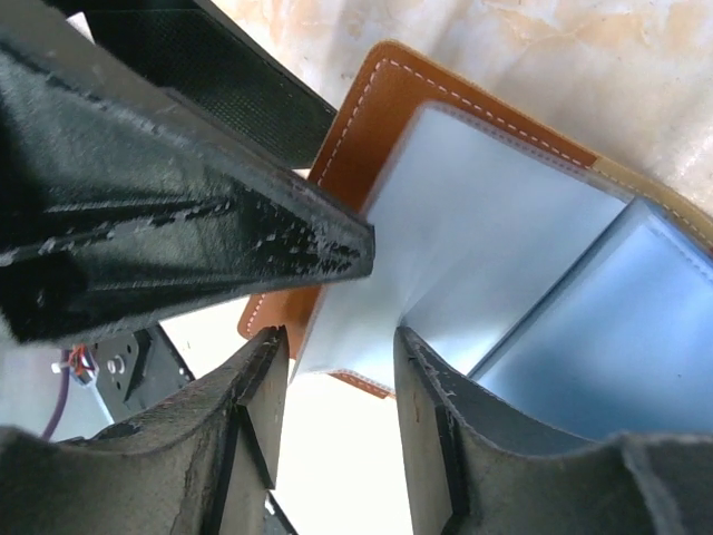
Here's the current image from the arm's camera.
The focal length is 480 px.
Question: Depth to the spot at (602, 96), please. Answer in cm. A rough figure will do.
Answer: 13 cm.

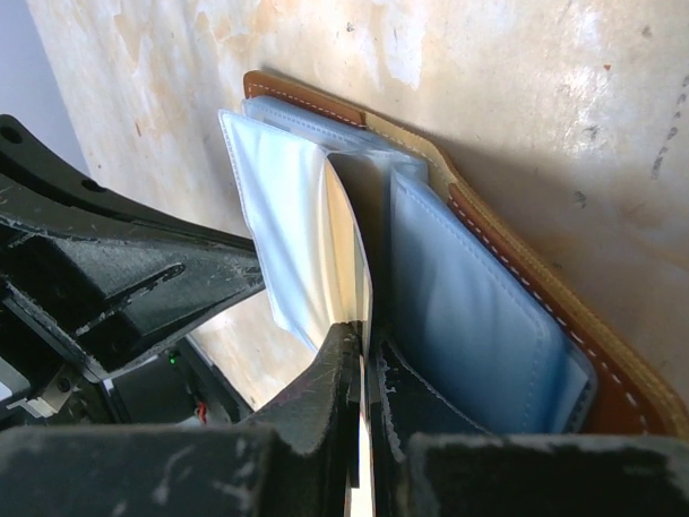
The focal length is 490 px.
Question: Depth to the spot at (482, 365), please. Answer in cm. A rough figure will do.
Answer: 11 cm.

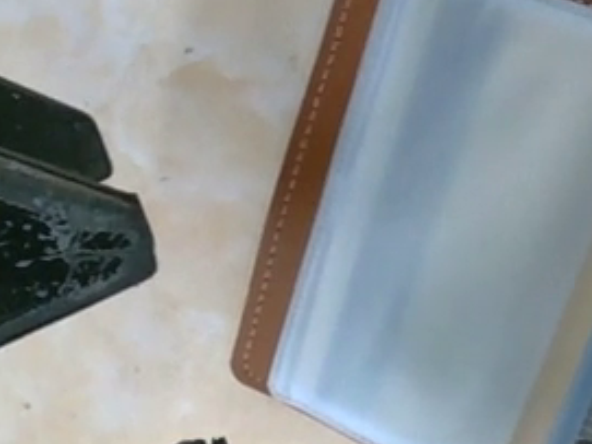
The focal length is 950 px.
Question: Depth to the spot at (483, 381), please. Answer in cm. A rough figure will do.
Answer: 18 cm.

